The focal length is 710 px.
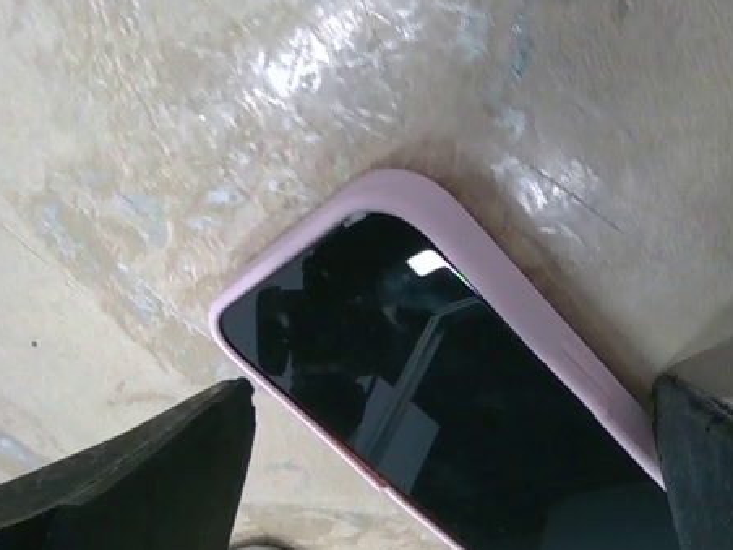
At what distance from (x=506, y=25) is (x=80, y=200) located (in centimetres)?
11.8

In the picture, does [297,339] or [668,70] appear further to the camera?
[297,339]

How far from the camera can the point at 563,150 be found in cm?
11.8

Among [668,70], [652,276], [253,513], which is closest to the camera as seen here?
[668,70]

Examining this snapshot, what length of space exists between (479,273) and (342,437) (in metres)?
0.065

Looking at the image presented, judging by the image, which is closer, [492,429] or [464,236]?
[464,236]

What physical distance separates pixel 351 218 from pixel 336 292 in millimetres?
19

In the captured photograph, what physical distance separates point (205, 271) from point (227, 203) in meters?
0.025

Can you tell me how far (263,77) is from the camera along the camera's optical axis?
135 millimetres

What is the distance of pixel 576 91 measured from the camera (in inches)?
4.35

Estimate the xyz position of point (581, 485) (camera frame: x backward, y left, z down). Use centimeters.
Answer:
(-15.2, -4.8, 4.7)

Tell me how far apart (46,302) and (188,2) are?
121 millimetres

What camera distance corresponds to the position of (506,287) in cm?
13.2

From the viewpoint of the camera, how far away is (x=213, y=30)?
0.133 metres

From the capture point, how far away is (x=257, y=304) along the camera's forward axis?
159 mm

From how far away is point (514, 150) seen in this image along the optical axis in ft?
0.399

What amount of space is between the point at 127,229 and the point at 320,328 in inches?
2.32

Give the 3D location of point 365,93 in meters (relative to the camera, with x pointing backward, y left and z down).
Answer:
(-0.127, 0.000, -0.032)

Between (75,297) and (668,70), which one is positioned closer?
(668,70)

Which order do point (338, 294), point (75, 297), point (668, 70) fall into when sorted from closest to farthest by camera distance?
1. point (668, 70)
2. point (338, 294)
3. point (75, 297)

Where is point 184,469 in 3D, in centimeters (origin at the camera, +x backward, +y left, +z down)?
(-11.3, 2.8, 3.1)

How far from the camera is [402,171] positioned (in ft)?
0.439

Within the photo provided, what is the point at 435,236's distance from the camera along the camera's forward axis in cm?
12.9
